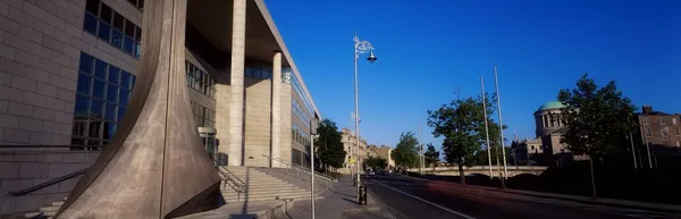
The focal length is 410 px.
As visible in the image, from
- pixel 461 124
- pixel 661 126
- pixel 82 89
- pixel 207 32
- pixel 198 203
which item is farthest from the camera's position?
pixel 661 126

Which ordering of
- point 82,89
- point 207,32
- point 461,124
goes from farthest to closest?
point 461,124
point 207,32
point 82,89

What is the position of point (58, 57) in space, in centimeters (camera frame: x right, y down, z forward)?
(-1183, -219, 1708)

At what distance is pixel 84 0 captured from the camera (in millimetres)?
18719

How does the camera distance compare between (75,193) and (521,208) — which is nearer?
(75,193)

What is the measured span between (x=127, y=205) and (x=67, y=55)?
10.2 m

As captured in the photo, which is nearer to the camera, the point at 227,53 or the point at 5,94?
the point at 5,94

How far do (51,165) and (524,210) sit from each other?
65.6ft

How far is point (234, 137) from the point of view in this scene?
1161 inches

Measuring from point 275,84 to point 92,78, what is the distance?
79.2 feet

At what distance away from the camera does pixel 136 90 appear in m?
13.2

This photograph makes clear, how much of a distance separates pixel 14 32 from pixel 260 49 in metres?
28.6

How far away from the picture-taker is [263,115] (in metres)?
45.5

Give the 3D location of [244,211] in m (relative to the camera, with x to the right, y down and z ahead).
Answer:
(-3.37, 3.59, 14.31)

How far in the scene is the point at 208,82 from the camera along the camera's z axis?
126 feet

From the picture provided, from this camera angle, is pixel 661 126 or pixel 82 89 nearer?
pixel 82 89

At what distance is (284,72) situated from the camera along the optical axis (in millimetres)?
50531

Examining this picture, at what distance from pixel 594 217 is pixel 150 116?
16.3 metres

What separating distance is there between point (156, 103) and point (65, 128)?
8.02m

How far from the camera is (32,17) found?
1580 centimetres

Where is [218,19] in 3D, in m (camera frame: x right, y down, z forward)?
(-10.37, -7.62, 34.59)

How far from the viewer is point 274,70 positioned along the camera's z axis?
43.4m

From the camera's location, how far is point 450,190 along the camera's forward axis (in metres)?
37.2
